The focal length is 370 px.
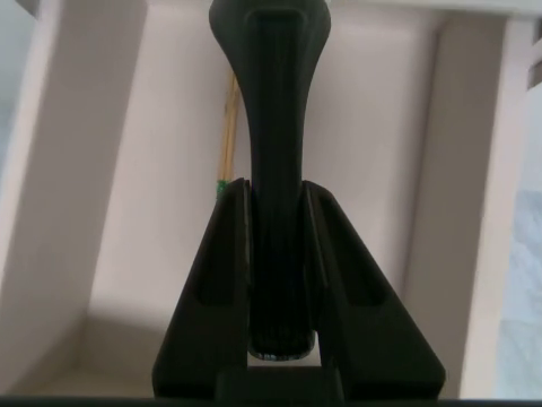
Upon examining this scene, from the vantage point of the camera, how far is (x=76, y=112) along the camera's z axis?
0.32 metres

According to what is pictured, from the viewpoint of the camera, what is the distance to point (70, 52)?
0.981 feet

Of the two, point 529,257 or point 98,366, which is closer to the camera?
point 98,366

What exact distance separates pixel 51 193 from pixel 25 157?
0.141 ft

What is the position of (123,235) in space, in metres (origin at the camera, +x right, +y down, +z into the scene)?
(-0.170, 0.037, 0.412)

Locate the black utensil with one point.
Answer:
(270, 136)

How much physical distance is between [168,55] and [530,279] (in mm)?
782

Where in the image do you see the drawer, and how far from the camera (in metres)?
[35,226], 0.289 metres

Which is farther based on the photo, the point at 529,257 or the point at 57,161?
the point at 529,257

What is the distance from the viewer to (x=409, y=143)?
16.80 inches

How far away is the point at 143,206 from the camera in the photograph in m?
0.42

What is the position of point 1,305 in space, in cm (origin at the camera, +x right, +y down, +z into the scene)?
(-20.7, 7.9, 26.5)

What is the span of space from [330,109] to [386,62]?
0.281ft

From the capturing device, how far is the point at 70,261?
34.8cm

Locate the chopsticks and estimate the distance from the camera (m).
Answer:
(225,141), 0.425 m

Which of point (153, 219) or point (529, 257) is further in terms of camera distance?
point (529, 257)

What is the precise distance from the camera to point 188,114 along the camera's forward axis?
0.43 m

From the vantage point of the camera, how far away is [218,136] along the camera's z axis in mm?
430

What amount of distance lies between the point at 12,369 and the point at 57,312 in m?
0.06

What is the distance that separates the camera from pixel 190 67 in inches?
17.05
